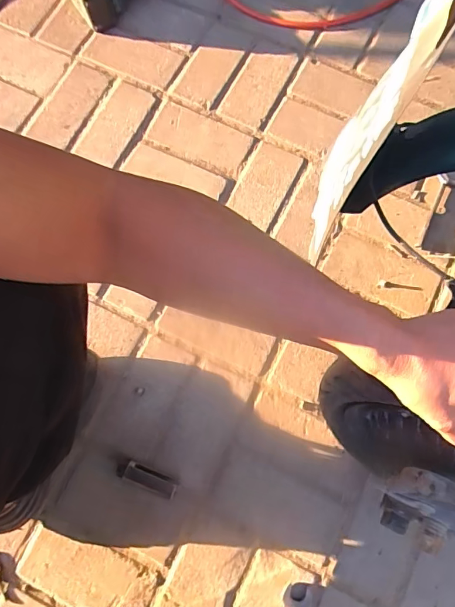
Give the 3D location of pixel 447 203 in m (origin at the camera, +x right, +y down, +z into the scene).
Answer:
(0.378, -0.170, 0.732)

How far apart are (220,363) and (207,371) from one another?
0.078 ft

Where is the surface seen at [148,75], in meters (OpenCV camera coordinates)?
(-0.145, -0.427, 0.862)

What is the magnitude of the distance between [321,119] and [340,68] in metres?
0.121

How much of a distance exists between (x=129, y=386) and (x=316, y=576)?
38.3 centimetres

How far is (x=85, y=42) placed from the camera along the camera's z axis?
2.968 feet

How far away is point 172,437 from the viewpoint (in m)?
0.663

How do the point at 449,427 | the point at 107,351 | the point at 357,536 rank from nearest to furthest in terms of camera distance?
the point at 449,427
the point at 357,536
the point at 107,351

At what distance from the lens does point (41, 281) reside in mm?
309

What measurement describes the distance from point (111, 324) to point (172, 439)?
0.209 m

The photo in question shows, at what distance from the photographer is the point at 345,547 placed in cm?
59.8

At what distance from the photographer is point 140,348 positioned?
2.339ft

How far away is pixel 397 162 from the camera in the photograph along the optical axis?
395 millimetres

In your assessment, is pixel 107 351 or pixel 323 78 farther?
pixel 323 78

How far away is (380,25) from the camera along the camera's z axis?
849mm

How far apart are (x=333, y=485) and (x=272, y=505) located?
0.308 ft

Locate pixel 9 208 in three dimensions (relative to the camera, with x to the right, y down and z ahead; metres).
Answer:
(-0.115, -0.050, 0.250)

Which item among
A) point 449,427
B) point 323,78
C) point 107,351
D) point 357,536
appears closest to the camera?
point 449,427

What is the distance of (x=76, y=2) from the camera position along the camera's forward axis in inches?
35.26

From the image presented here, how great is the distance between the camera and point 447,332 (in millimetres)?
315

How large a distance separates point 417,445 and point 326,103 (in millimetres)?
636

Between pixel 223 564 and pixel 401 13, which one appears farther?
pixel 401 13

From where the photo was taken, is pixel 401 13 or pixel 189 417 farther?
pixel 401 13
